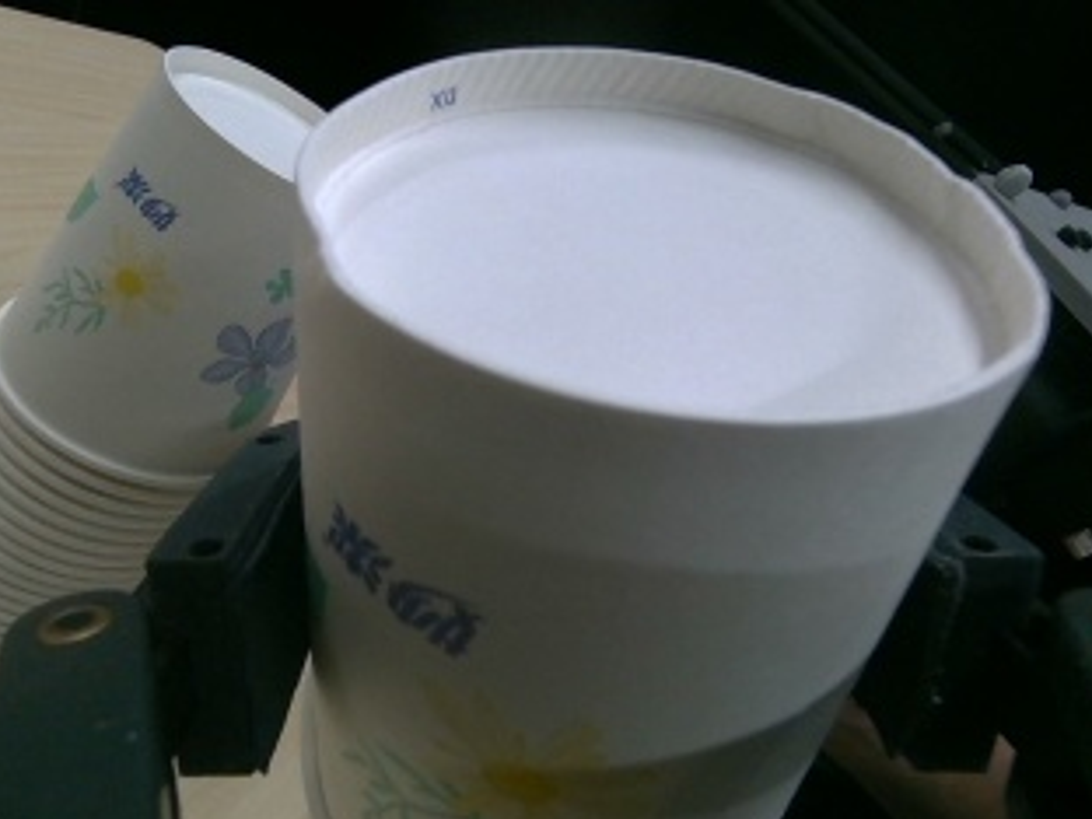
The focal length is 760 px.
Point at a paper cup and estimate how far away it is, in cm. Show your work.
Position in the image: (670, 306)
Opposite edges: (306, 444), (981, 444)
Span in the image = 981 - 306 = 675 px
True span ≈ 5.2 cm
Depth = focal length * true span / span in the image = 760 * 5.2 / 675 = 5.9 cm
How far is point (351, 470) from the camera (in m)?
0.06
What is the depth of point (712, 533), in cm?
5.0
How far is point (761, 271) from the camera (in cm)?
6.4
